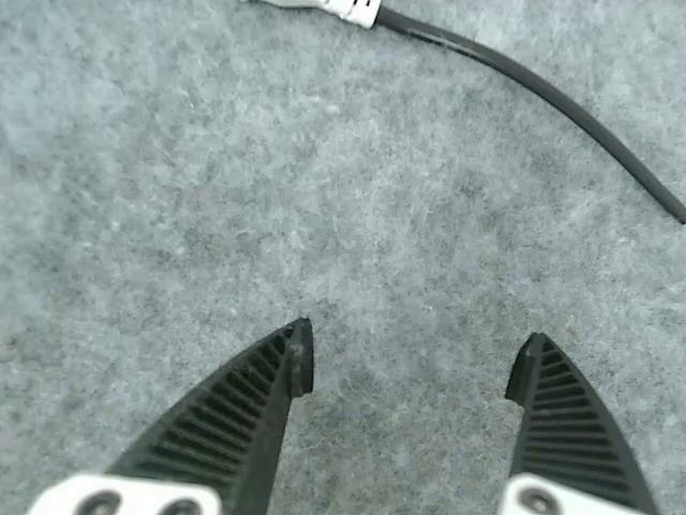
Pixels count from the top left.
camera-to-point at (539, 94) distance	14.8 cm
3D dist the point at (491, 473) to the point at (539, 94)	11.5 cm
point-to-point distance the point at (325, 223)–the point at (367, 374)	4.4 cm
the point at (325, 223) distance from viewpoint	13.2 cm
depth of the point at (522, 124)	14.8 cm
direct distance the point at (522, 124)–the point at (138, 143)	10.9 cm
